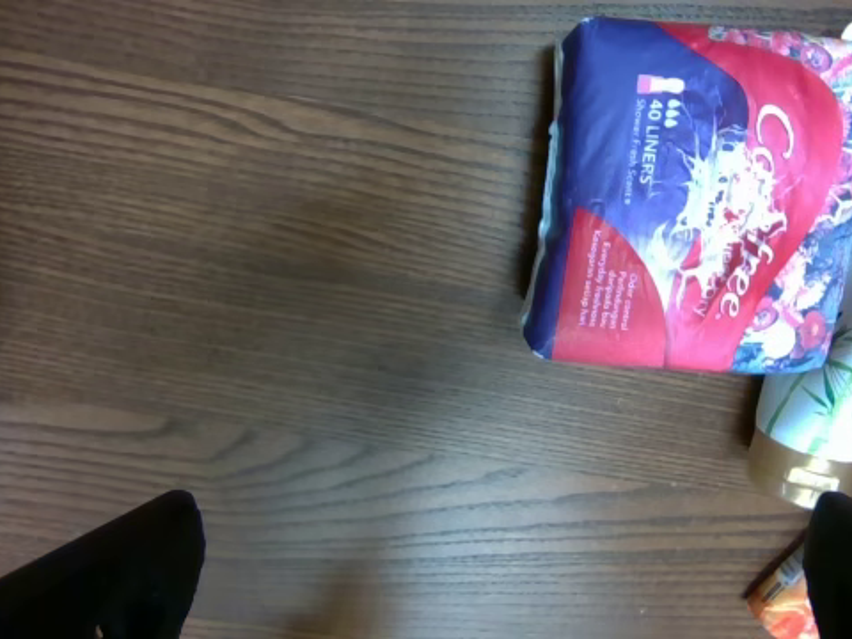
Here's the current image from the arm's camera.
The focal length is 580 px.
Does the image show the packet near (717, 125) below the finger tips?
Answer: Nope.
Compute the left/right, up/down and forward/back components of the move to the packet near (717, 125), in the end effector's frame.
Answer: Right 8.2 centimetres, up 4.4 centimetres and forward 14.8 centimetres.
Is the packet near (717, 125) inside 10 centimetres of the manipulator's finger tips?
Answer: Nope.
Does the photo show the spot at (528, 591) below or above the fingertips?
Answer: Below.
